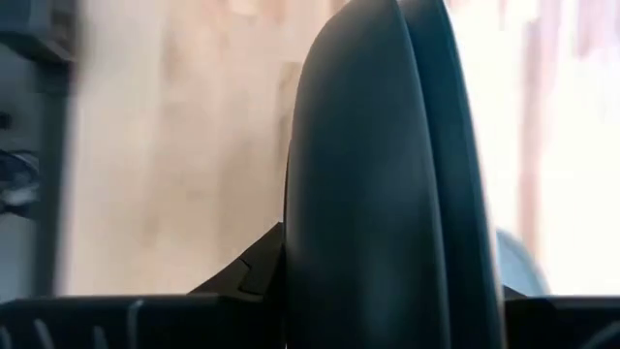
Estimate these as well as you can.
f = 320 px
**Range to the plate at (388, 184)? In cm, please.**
Approximately 5.5 cm.

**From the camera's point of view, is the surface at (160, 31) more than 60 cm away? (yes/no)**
No.

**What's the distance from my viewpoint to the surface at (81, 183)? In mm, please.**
Approximately 224 mm.

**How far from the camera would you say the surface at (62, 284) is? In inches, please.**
Approximately 8.6 in.

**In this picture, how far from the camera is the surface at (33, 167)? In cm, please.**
Approximately 21.5 cm.

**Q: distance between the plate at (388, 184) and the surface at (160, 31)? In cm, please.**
Approximately 25.4 cm.

